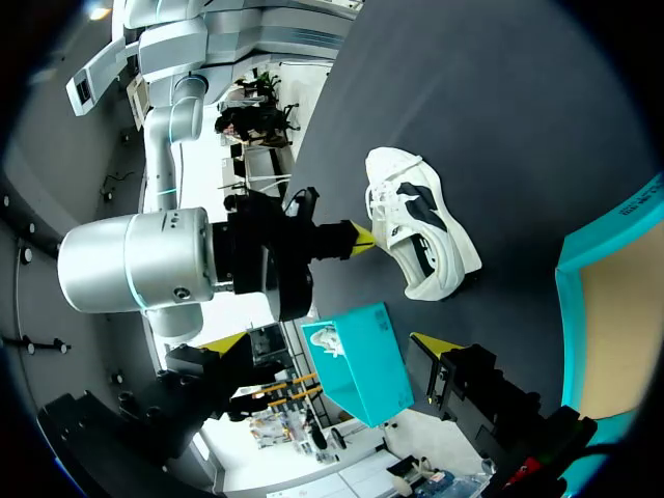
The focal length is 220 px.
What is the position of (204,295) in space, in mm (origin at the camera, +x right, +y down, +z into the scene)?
(-112, 37, 172)

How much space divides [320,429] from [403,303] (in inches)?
116.23

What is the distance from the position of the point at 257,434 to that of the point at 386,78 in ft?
12.886

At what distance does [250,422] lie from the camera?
2.424m

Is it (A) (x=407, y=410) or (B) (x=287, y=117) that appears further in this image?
(B) (x=287, y=117)

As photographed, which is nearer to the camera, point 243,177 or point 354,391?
point 354,391

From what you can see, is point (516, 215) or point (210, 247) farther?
point (516, 215)

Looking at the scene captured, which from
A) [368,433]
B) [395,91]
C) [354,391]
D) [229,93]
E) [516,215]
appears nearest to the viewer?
[516,215]

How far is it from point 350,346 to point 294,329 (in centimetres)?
292.6

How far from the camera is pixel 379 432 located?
2.157m

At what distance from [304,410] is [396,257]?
302.3 centimetres

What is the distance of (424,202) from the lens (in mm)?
294

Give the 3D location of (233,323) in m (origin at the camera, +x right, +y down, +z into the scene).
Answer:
(-1.407, 1.008, 2.892)

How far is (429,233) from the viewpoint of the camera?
0.270 m

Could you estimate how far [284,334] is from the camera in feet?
8.508

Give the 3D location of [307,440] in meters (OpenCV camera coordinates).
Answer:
(-0.347, 2.894, 2.488)

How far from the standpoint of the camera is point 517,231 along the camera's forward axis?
0.208 metres

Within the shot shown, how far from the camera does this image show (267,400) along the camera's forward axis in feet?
6.412

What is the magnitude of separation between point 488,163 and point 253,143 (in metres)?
3.533

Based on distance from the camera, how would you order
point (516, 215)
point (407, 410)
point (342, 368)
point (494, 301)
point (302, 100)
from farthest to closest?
point (302, 100) > point (407, 410) > point (342, 368) > point (494, 301) > point (516, 215)

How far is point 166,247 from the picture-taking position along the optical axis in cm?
14.3

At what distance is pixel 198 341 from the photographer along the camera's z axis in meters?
2.590

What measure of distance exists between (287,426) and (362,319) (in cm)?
327.0
